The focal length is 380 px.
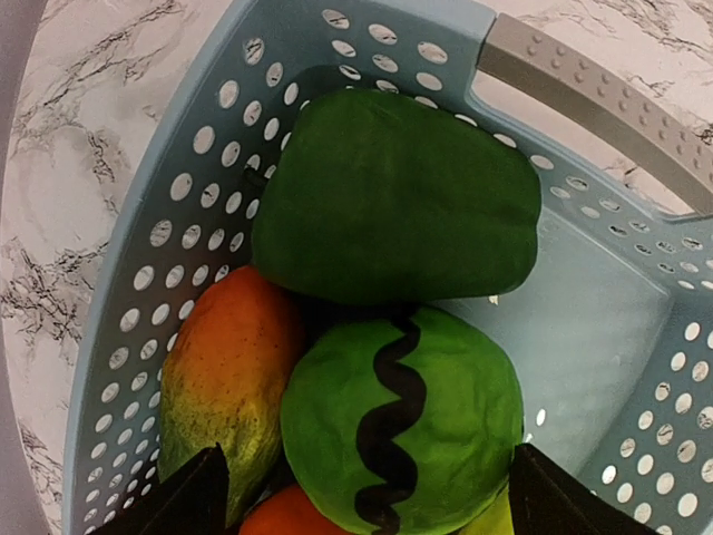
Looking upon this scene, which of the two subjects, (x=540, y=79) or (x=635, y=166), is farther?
(x=635, y=166)

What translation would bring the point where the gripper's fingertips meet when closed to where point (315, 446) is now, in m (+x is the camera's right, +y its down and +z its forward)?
(-0.014, -0.007, 0.000)

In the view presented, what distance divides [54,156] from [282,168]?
21.4 centimetres

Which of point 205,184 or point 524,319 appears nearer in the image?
point 205,184

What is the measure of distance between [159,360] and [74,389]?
0.040 m

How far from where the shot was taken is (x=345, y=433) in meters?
0.088

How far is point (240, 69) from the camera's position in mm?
91

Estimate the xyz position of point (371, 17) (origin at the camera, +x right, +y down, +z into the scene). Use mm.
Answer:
(2, -66, 82)

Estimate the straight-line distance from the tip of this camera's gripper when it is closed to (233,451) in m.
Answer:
0.051

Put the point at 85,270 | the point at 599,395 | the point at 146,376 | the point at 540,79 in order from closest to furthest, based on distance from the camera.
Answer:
the point at 540,79, the point at 146,376, the point at 599,395, the point at 85,270

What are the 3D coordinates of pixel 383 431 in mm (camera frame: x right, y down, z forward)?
(5, 37, 85)

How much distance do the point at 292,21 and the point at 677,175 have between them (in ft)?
0.372

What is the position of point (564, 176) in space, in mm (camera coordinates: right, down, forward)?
(69, -34, 113)

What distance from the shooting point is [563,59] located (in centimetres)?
7.0

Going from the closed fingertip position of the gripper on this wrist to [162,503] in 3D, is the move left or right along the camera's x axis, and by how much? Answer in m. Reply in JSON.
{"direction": "left", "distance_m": 0.044}

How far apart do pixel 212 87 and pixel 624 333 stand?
189 mm

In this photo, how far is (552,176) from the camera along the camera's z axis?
4.69 inches

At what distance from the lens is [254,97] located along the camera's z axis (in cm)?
10.5

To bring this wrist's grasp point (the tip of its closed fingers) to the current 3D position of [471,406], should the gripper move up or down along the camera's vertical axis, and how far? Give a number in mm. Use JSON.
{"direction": "up", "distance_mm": 20}

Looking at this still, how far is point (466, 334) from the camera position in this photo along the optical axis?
10.3cm

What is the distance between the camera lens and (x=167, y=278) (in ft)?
0.368

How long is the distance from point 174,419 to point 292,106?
0.391 feet

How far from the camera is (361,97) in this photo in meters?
0.098

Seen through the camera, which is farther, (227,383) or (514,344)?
(514,344)

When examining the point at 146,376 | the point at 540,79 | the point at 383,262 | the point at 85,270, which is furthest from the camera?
the point at 85,270

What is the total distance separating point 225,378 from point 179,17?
0.206 meters

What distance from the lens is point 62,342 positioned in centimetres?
19.3
